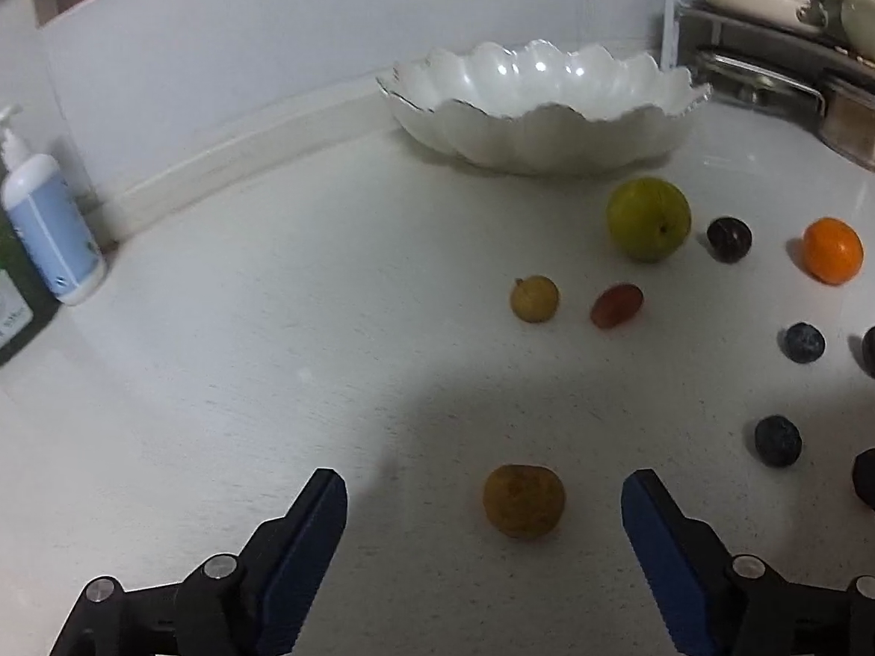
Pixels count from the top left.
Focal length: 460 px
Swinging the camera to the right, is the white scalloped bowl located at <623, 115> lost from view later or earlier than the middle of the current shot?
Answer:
later
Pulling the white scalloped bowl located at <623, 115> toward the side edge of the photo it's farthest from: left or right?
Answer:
left
